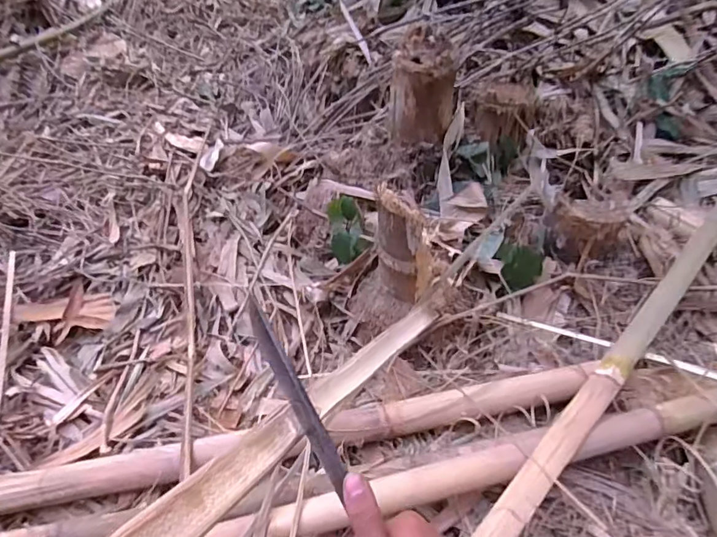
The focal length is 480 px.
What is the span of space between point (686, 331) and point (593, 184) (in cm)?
29.6

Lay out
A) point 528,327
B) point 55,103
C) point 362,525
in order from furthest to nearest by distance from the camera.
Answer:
point 55,103
point 528,327
point 362,525

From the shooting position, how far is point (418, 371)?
0.770 m

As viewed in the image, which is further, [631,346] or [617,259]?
[617,259]

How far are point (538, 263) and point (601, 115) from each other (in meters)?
0.445

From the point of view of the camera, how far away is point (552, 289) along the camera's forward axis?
2.554 ft

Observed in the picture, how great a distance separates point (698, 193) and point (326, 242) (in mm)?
713

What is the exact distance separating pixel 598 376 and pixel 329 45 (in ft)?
3.945

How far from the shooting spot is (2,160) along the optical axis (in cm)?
124.2

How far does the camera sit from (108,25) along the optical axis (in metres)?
1.952

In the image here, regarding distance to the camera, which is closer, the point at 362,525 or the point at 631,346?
the point at 362,525

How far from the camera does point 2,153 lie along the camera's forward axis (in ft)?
4.158

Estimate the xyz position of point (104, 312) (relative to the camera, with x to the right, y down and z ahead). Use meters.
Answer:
(-0.487, 0.084, 0.923)

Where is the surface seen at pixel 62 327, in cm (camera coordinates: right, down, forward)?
(-53.0, 10.5, 86.4)

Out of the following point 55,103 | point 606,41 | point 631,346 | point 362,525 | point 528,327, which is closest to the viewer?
point 362,525

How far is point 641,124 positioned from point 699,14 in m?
0.361

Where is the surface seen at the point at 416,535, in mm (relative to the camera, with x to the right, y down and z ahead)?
(38, 177, 320)

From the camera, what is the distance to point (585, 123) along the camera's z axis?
93.6 cm

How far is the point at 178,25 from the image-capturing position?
213.2 cm

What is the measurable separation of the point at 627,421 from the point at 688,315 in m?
0.268

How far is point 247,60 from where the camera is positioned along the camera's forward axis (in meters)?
1.611

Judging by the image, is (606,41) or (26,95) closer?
(606,41)

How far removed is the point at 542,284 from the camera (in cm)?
76.8
